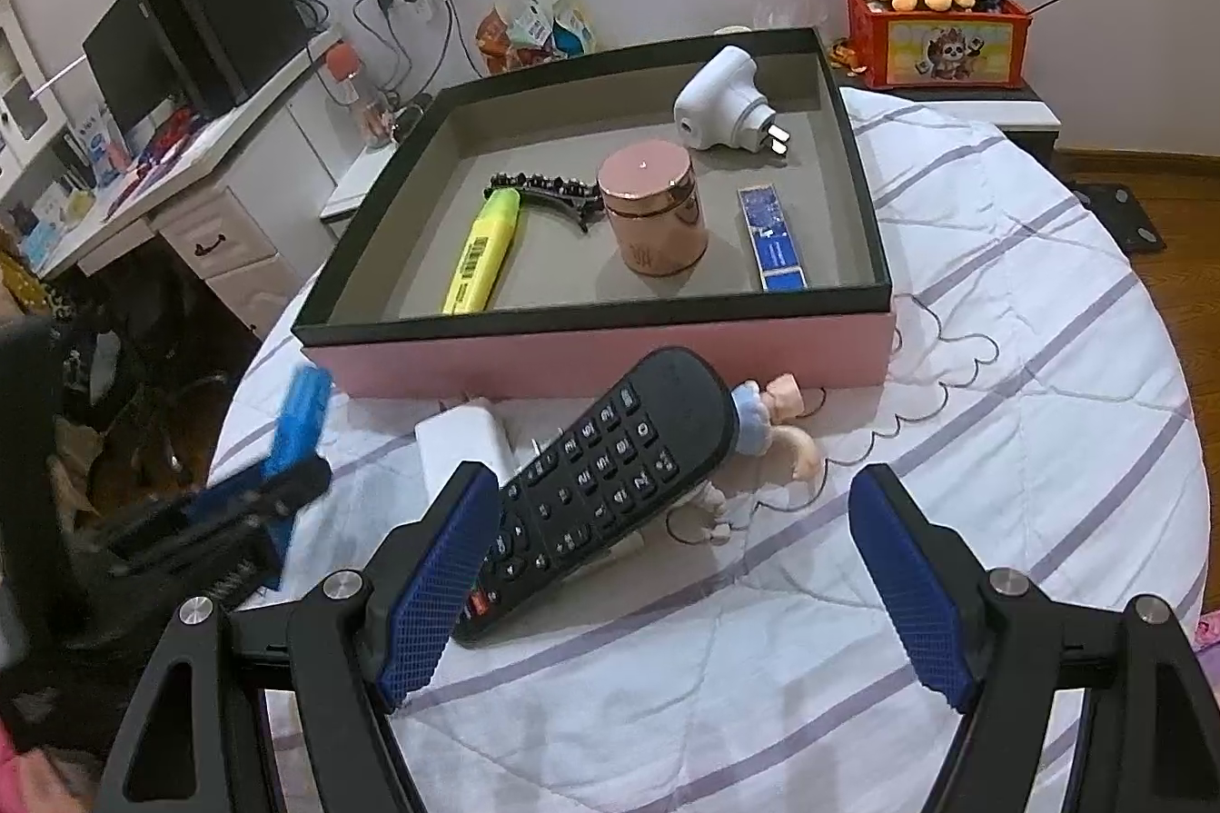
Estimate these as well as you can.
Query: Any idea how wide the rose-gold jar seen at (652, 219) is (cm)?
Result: I'd put it at 4.4 cm.
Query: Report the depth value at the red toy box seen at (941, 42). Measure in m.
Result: Around 0.829 m.
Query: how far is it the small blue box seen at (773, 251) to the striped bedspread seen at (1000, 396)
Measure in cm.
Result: Estimated: 12.3 cm.
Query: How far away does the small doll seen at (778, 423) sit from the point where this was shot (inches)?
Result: Maybe 8.0 in.
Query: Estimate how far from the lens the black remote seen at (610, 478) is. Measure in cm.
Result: It's about 17.2 cm away.
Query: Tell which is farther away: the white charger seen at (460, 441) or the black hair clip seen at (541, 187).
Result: The black hair clip is further away.
